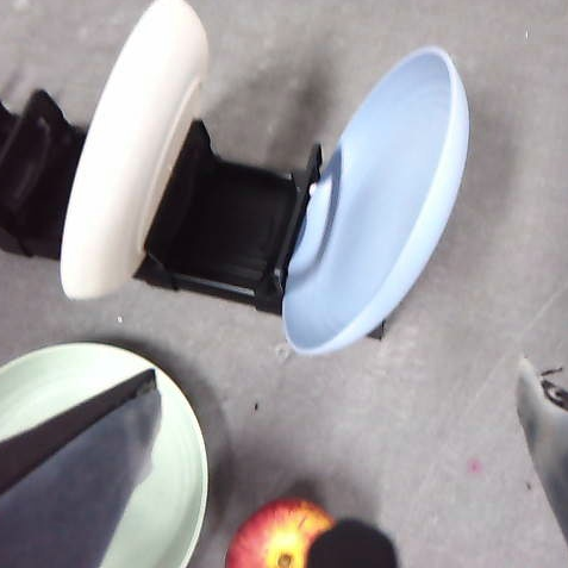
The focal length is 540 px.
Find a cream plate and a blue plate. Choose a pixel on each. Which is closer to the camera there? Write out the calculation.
Cream plate: pixel (131, 145), depth ≈ 26.5 cm
Blue plate: pixel (386, 200), depth ≈ 35.1 cm
Comparison: 26.5 < 35.1
Closer: cream plate
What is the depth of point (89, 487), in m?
0.098
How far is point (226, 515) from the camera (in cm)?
36.8
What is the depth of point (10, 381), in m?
0.385
